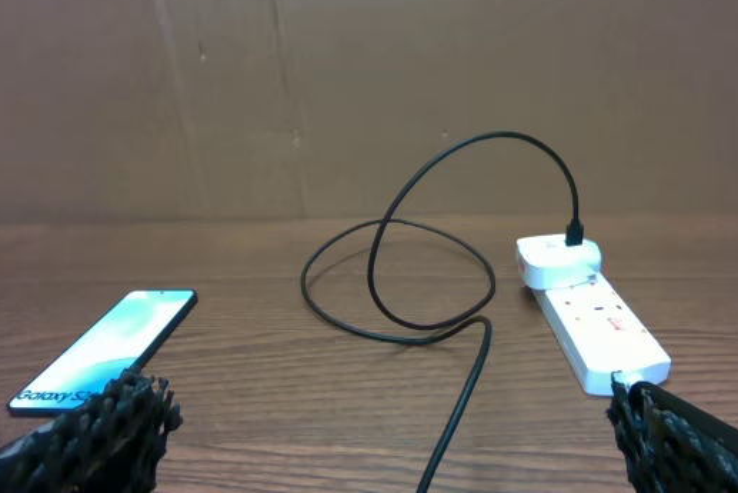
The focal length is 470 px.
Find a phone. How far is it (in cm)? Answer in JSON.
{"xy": [97, 353], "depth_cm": 38.8}
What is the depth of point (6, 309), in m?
0.474
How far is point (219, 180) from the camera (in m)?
0.634
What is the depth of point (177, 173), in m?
0.634
